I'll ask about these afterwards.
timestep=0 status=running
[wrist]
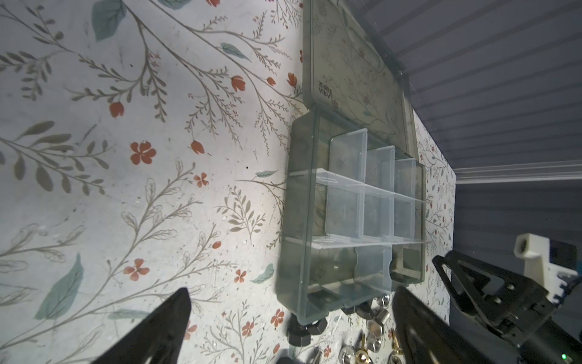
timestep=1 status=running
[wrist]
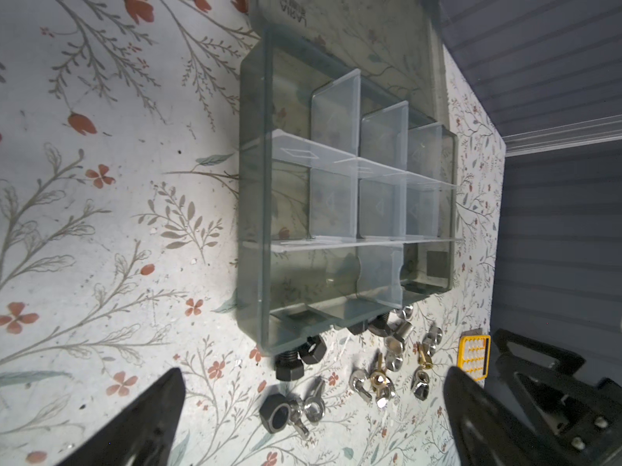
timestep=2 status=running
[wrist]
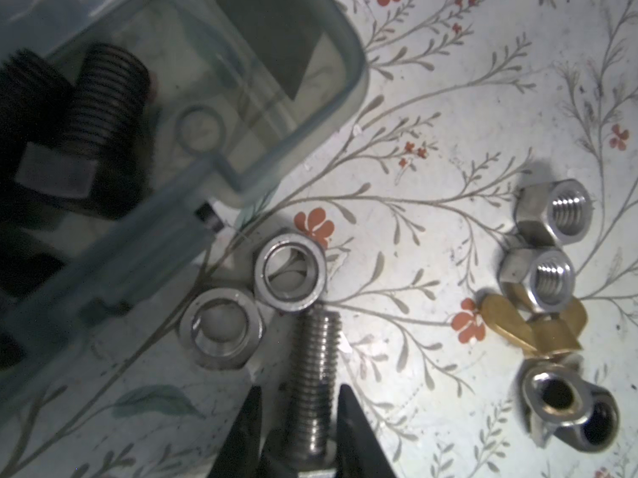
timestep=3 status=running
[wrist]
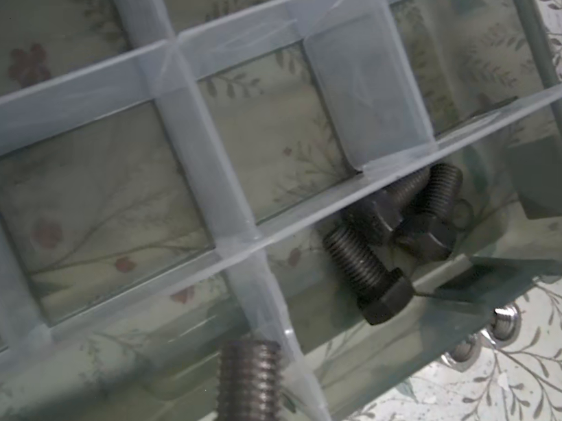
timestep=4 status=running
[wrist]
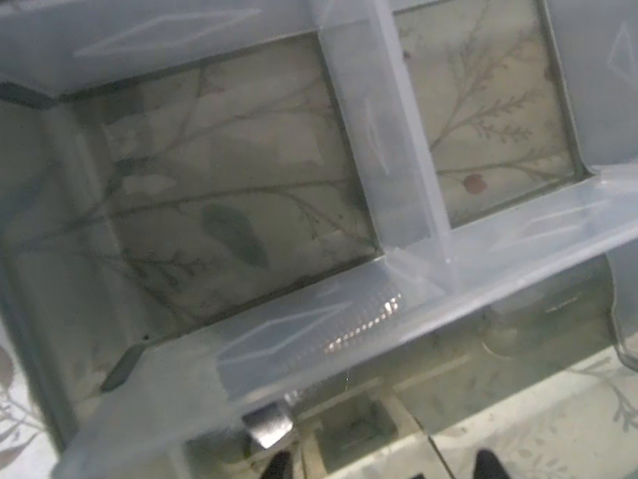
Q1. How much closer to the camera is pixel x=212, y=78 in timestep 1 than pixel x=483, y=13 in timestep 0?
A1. 0.140 m

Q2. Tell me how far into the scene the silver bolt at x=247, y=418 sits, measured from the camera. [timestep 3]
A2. 0.093 m

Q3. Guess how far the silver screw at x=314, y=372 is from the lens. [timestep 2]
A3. 0.089 m

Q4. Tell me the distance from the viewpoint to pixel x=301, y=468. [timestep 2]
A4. 0.079 m

